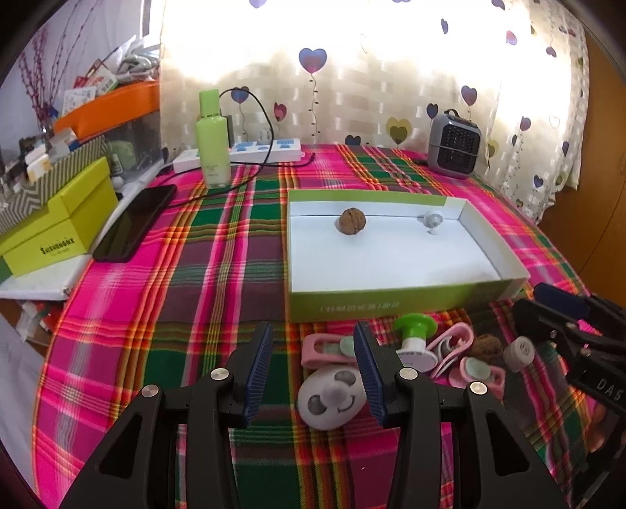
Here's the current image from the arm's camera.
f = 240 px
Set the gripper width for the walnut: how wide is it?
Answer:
0.032 meters.
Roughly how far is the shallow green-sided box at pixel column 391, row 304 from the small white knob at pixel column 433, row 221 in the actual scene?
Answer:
0.152 meters.
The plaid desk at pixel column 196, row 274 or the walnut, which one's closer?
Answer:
The plaid desk.
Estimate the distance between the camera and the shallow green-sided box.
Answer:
0.168 meters.
